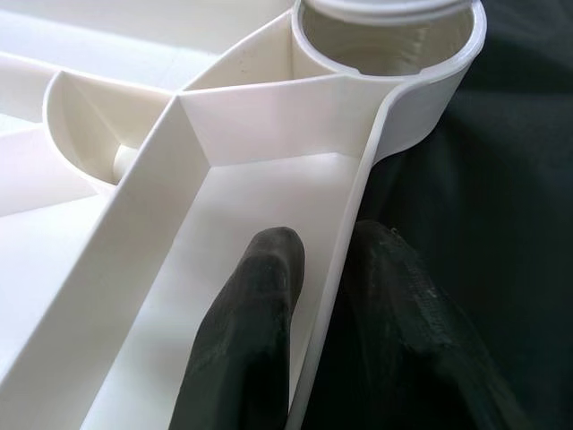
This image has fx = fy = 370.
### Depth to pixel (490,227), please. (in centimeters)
11.9

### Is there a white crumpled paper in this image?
No.

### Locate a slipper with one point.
No slipper in view.

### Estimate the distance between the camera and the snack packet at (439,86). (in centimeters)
Not in this picture.

